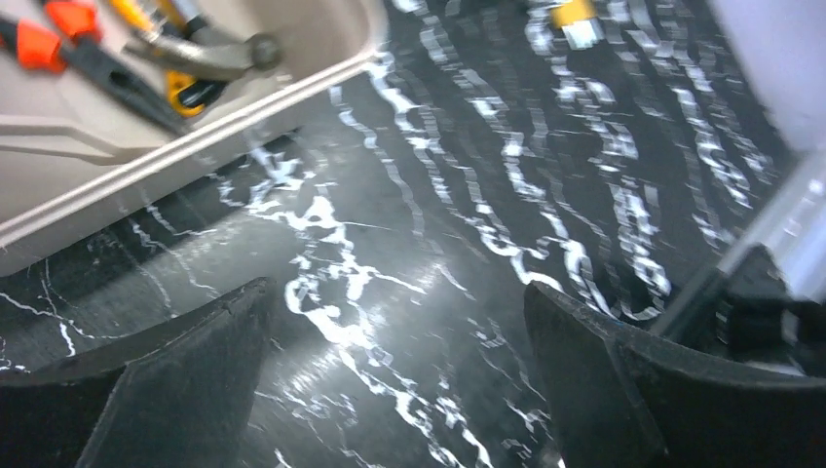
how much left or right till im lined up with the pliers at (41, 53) About 17.7 centimeters left.
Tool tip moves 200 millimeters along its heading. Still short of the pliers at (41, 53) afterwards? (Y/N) N
